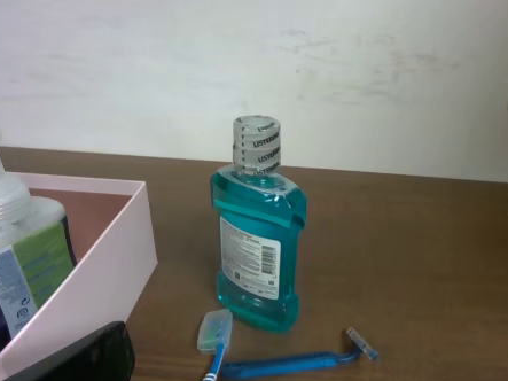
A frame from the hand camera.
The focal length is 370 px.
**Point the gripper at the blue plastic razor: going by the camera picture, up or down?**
down

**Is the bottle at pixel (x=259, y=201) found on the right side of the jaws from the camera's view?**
No.

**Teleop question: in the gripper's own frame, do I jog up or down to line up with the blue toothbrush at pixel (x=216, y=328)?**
down

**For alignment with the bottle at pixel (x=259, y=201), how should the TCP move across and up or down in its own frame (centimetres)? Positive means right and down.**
-4, 3

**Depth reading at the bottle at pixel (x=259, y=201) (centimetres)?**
25

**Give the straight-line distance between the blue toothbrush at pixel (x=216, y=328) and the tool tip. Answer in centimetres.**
22

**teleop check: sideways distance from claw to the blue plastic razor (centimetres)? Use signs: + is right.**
-5

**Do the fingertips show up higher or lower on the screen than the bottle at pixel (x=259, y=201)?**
Lower.

